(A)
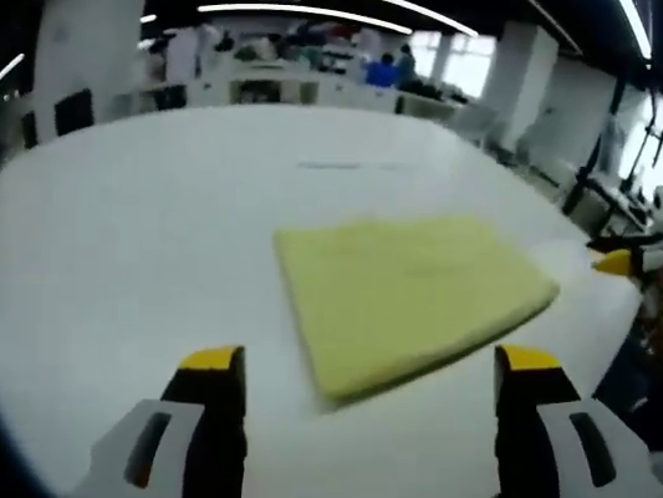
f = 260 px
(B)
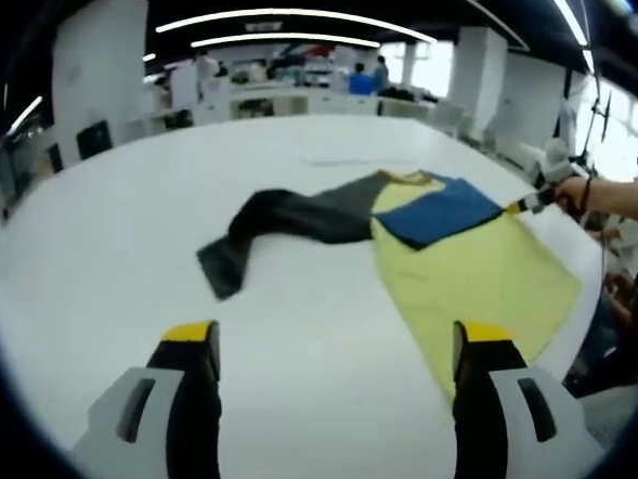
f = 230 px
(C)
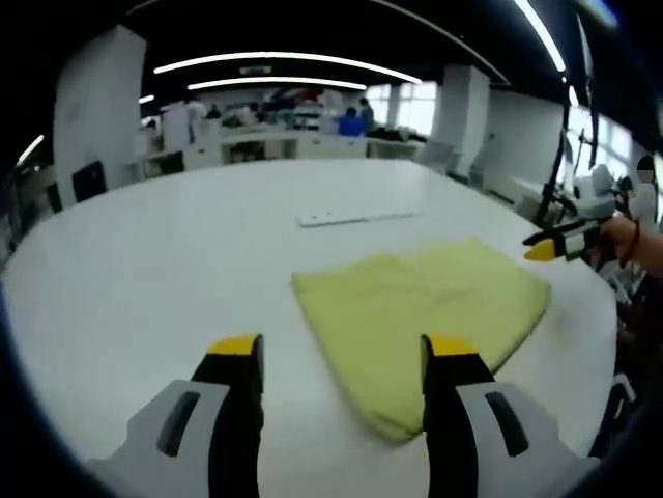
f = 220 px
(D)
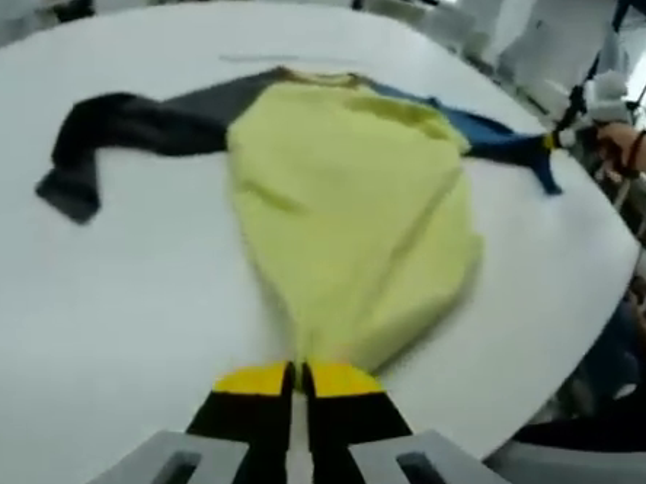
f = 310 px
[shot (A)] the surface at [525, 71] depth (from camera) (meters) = 2.58
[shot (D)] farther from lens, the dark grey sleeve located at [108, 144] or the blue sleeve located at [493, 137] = blue sleeve
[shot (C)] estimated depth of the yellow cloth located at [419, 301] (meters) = 0.24
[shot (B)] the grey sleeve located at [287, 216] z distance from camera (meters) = 0.30
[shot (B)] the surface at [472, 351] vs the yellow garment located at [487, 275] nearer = surface at [472, 351]
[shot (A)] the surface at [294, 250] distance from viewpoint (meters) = 0.32
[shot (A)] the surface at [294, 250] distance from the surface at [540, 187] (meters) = 4.41
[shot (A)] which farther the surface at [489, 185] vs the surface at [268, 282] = surface at [489, 185]
